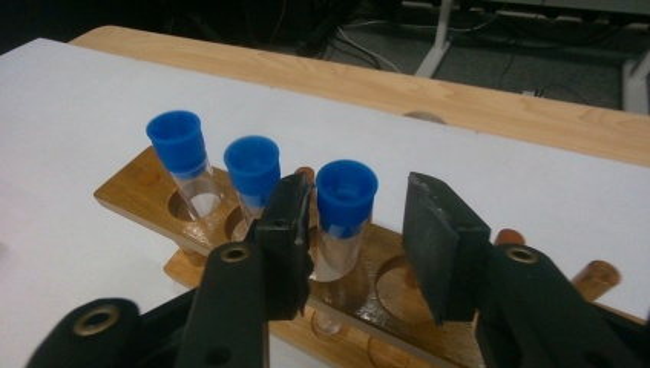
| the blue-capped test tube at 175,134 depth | 10.8 cm. |
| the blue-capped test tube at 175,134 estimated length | 4.0 cm. |
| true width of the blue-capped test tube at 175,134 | 1.4 cm. |
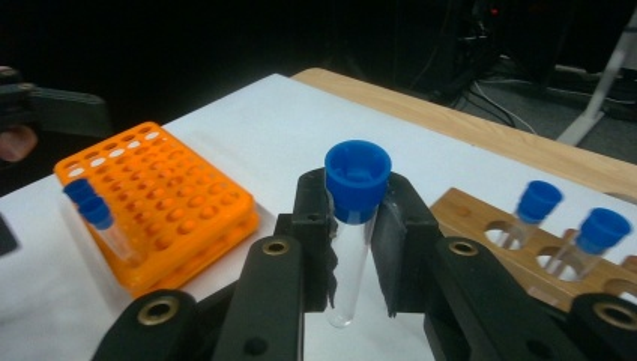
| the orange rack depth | 29.7 cm. |
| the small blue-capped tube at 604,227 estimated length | 4.2 cm. |
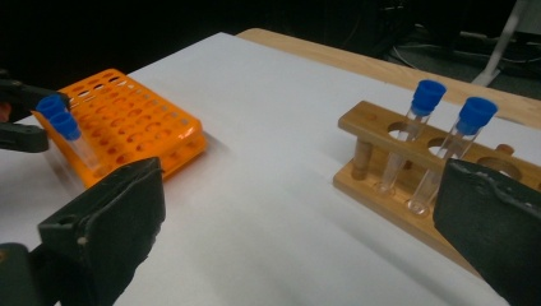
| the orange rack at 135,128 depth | 30.7 cm. |
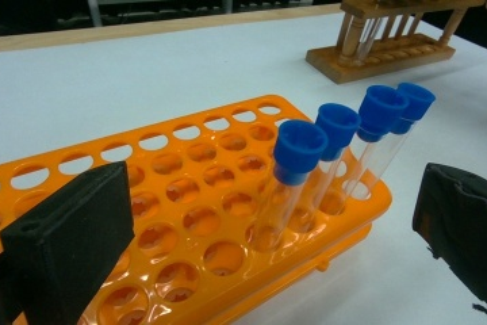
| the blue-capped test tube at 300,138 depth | 9.7 cm. |
